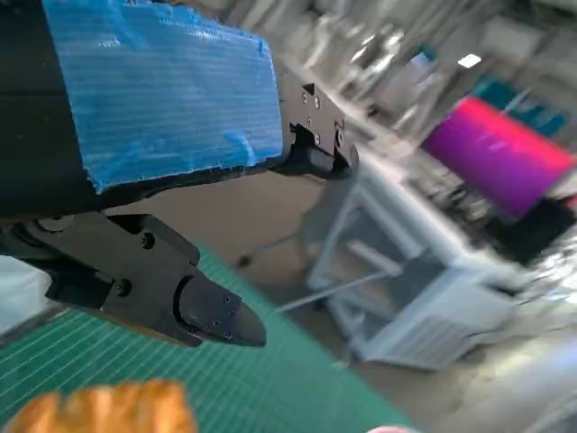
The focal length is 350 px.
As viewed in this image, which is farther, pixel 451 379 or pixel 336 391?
pixel 451 379

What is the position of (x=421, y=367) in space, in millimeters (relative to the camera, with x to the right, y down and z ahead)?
(607, 673, 1590)

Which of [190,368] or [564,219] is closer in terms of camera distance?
[190,368]

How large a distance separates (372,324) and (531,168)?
0.820 metres

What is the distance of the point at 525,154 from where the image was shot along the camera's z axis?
1.267 metres

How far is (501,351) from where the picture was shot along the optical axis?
7.181 feet

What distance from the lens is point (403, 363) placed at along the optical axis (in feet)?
4.992

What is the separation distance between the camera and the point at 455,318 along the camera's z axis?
1.405 meters

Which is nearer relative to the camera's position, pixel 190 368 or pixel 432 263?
pixel 190 368

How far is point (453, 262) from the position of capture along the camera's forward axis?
1.130m

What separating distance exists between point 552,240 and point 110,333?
154.0cm

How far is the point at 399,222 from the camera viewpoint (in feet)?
4.093

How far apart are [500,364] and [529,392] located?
0.187 m

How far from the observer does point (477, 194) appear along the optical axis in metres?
1.356

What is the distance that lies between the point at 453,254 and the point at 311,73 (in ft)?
6.799

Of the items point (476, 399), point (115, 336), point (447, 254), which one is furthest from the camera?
point (476, 399)

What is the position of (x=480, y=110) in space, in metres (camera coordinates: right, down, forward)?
(0.770, -0.432, 1.401)

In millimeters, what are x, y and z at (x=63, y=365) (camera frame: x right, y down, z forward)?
(-167, 110, 261)

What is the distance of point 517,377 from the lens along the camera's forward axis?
204.4cm

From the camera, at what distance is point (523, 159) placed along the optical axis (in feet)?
4.162

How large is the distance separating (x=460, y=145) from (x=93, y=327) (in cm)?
146.1

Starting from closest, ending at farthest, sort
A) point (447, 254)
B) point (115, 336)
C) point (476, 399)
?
point (115, 336), point (447, 254), point (476, 399)

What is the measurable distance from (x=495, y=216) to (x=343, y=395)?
1310 mm
